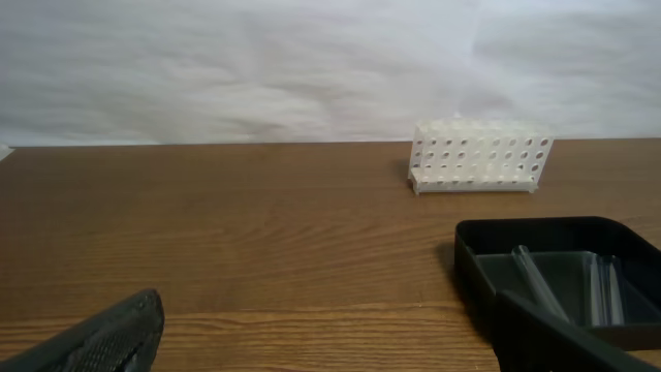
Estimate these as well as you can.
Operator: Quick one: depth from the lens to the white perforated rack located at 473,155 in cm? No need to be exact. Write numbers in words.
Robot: forty-six centimetres
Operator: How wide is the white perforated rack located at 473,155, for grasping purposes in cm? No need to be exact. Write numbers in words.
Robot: ten centimetres
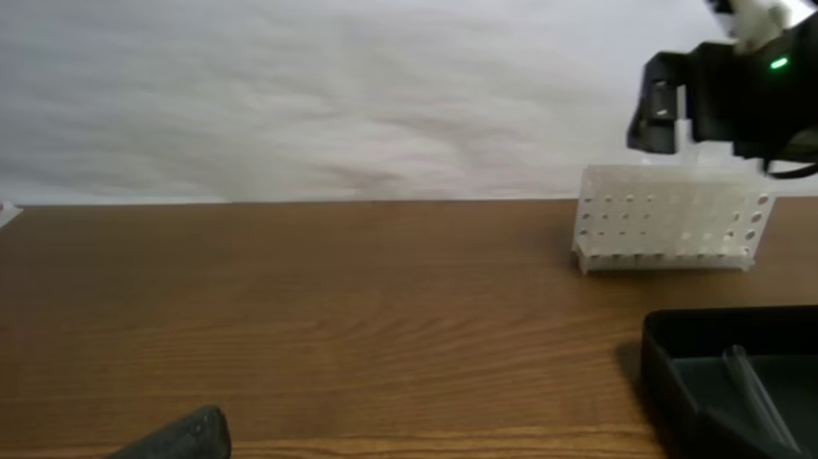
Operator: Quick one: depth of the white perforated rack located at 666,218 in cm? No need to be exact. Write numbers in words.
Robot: forty-six centimetres
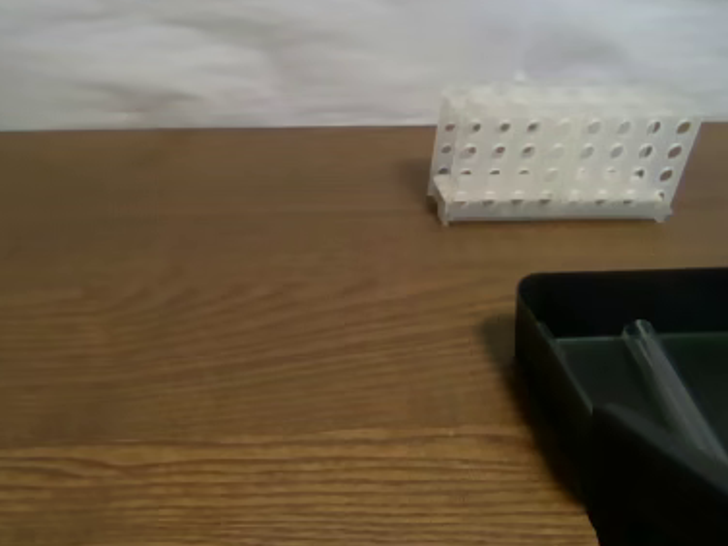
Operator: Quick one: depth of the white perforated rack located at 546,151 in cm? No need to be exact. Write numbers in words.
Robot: forty-six centimetres
